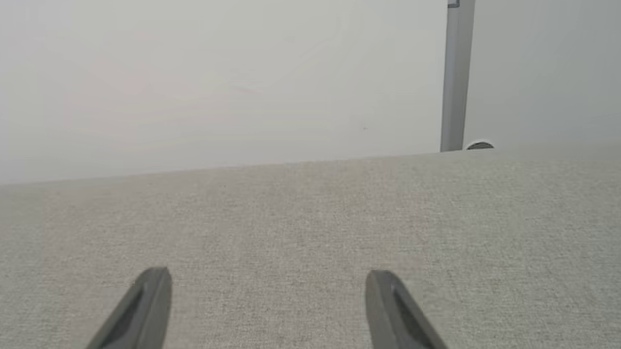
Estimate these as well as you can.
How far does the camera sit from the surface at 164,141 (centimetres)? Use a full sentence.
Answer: Seen from the camera, the surface at 164,141 lies at a depth of 68.0 cm.
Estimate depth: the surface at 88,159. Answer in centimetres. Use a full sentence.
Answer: Judging by eye, the surface at 88,159 is 69.0 cm from the camera.
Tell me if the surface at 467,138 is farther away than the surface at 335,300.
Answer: Yep
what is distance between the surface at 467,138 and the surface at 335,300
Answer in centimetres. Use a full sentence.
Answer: The distance from the surface at 467,138 to the surface at 335,300 is 46.2 cm.
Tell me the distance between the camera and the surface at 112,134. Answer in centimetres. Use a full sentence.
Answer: From the viewpoint of this photo, the surface at 112,134 is 67.4 cm away.
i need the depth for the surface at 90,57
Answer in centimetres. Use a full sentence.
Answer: The depth of the surface at 90,57 is 62.9 cm.
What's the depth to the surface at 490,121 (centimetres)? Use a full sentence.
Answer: The surface at 490,121 appears at a camera distance of 67.3 cm.
